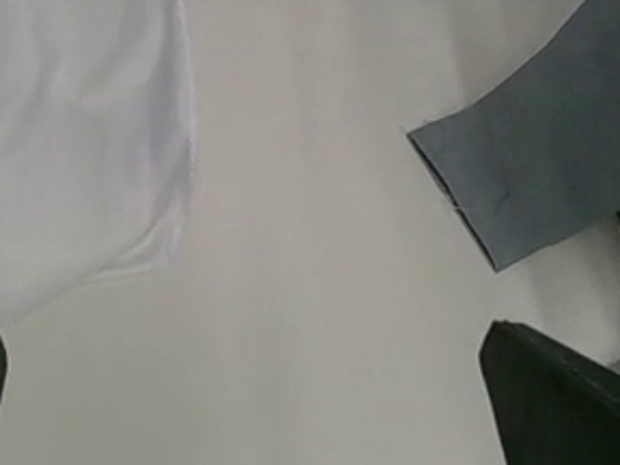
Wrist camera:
Question: Report the depth value at point (556, 420).
Answer: 4.8 in

Question: Please estimate how far point (207, 82) lies from point (229, 463).
Answer: 9.5 in

Question: Depth of point (203, 201) from the viewer?
Answer: 19.6 in

Question: Could you estimate how far point (160, 93) is from the camera?
Answer: 19.8 in

Question: Depth order question: does point (229, 463) come after point (438, 3) going away from the camera? Write 1 for yes and 0 for no.
Answer: 0

Question: How far back from the lens is point (246, 237)?
Answer: 19.7 in

